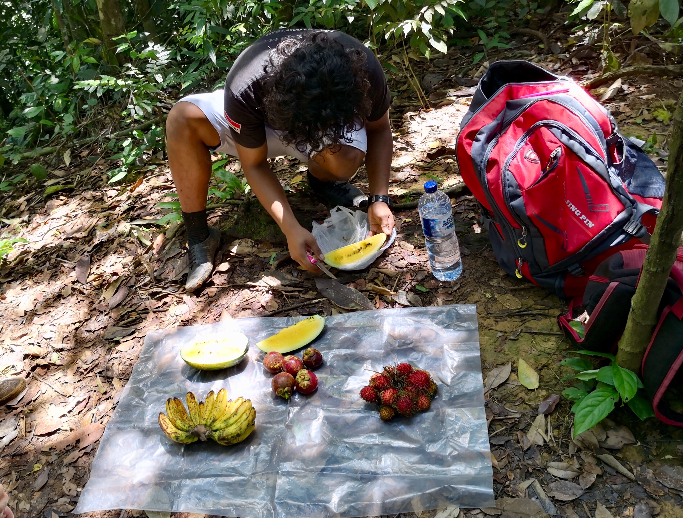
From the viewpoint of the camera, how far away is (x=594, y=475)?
1.76 meters

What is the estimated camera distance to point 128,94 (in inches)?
193

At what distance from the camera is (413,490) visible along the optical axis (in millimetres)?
1785

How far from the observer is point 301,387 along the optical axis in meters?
2.18

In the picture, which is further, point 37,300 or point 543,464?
point 37,300

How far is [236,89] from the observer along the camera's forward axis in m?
2.60

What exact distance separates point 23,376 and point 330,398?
179 cm

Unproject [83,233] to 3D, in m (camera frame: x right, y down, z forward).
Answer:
(-1.95, -0.19, 3.82)

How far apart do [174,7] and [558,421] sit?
4.45m

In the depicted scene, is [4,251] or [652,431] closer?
[652,431]

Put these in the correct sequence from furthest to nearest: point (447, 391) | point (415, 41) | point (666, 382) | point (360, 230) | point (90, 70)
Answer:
point (90, 70)
point (415, 41)
point (360, 230)
point (447, 391)
point (666, 382)

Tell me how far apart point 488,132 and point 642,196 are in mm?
761

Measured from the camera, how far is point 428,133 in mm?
3938

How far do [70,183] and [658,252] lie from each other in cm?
459

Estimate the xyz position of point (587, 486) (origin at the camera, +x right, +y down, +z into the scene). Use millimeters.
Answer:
(845, 782, 1736)

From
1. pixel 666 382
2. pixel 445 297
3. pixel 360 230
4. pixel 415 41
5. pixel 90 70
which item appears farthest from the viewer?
pixel 90 70

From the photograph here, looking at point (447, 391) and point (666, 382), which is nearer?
point (666, 382)

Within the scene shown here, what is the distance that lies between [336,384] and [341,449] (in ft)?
1.08

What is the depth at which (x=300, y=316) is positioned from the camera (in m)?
2.64

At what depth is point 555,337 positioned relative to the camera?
225 centimetres

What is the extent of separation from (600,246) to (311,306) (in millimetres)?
1439

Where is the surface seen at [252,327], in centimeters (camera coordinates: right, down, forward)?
(-46, 36, 264)

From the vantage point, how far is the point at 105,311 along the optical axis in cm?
307
